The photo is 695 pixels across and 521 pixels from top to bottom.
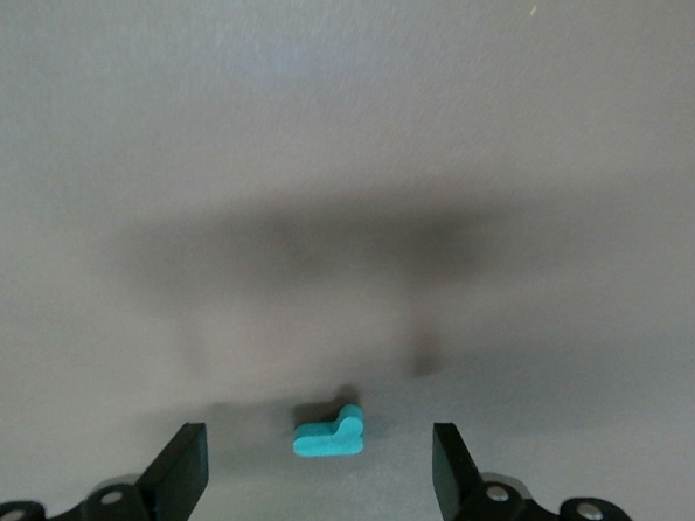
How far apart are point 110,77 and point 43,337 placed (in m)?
0.091

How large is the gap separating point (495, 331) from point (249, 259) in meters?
0.088

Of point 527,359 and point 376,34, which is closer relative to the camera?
point 376,34

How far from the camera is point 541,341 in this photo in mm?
158

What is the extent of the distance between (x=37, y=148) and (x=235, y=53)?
0.221 feet

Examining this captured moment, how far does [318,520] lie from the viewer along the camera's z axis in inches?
7.18

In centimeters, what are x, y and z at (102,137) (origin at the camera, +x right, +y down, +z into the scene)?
(-7.4, -3.7, 13.6)

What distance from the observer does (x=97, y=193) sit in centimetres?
14.1

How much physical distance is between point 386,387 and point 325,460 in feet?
0.131

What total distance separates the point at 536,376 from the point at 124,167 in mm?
156

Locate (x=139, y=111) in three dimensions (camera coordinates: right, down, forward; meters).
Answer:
(-0.062, -0.044, 0.134)

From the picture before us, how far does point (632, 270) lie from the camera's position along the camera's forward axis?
0.494ft

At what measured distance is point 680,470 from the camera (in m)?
0.176

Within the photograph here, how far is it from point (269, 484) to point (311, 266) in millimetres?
92

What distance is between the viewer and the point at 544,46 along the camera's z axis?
13.0 centimetres

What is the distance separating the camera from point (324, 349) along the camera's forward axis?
0.159 m

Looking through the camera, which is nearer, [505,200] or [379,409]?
[505,200]

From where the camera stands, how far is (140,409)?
6.50 inches

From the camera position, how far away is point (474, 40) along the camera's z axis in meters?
0.129

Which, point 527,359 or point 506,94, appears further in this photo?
point 527,359

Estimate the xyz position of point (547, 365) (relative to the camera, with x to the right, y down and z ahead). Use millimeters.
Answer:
(72, 38, 161)
